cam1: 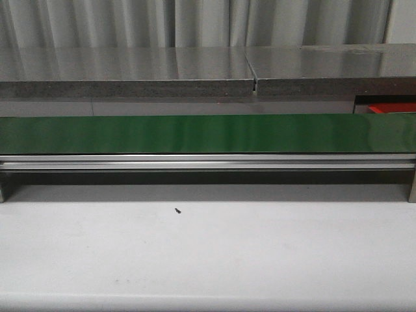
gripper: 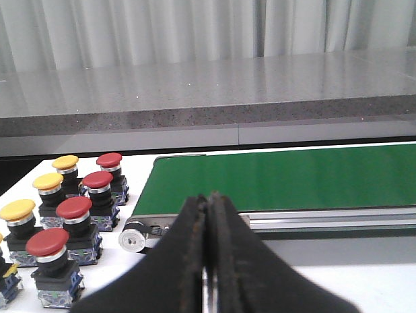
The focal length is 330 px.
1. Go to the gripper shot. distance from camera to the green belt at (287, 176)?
412 mm
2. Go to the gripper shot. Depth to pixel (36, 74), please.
1159 mm
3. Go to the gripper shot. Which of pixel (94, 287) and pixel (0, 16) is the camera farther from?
pixel (0, 16)
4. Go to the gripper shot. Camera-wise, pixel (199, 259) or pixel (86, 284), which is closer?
pixel (199, 259)
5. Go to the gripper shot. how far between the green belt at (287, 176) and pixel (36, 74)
1071 mm
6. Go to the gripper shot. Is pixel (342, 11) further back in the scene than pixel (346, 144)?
yes
